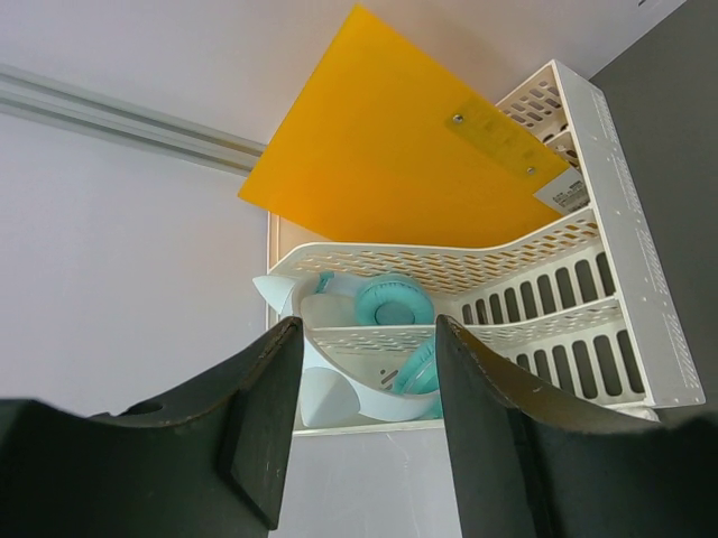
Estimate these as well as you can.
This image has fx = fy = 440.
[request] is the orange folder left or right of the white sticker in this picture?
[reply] left
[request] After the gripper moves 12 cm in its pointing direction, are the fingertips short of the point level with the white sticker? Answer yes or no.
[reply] yes
